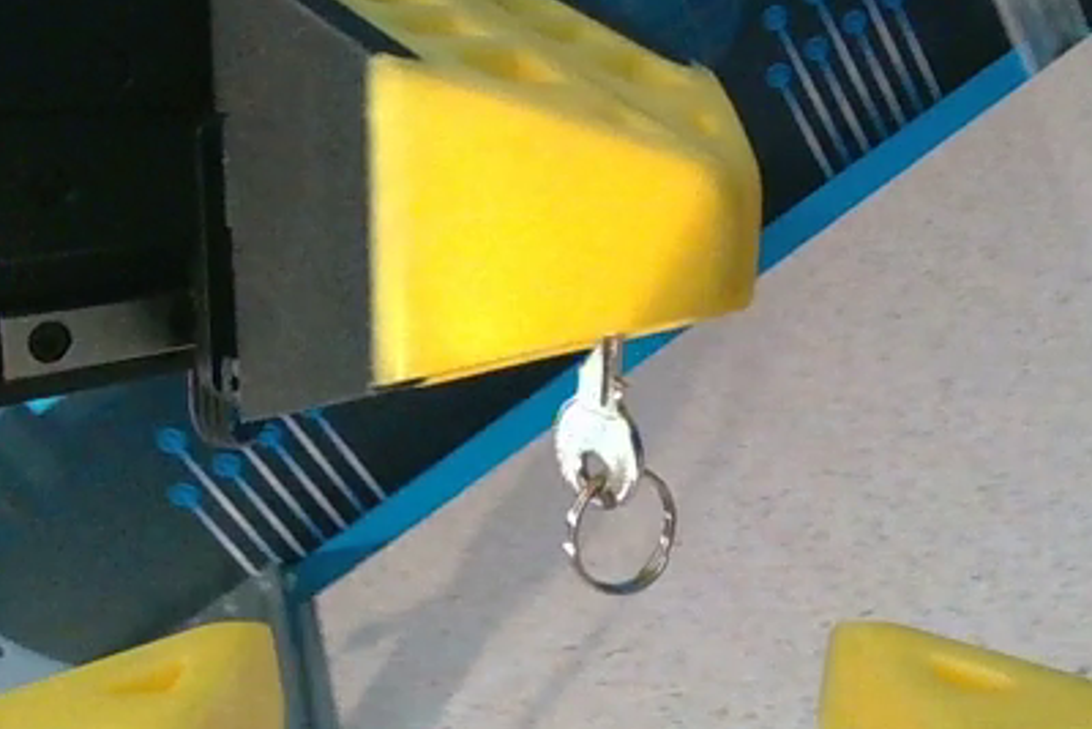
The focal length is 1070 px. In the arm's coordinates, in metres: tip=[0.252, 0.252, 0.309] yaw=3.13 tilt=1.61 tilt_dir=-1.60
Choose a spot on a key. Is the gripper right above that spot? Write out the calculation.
Key: at (593, 424)
Where the gripper would land: below the picture
Offset right in the picture ≈ 0.006 m
Offset up in the picture ≈ 0.038 m
Picture right, in the arm's axes = (cos(yaw), sin(yaw)) = (cos(3.13), sin(3.13)) = (-1.000, 0.012)
Picture up, in the arm's axes = (-sin(yaw), cos(yaw)) = (-0.012, -1.000)
Move = offset right · picture right + offset up · picture up = 0.006 · (-1.000, 0.012) + 0.038 · (-0.012, -1.000) = (-0.006, -0.038) m
New position = tip + move = (0.252, 0.252) + (-0.006, -0.038) = (0.246, 0.214) m
Length of the move = √((-0.006)² + (-0.038)²) = 0.038 m
Lined up (within 0.02 m)? 0.038 ≥ 0.02, so no
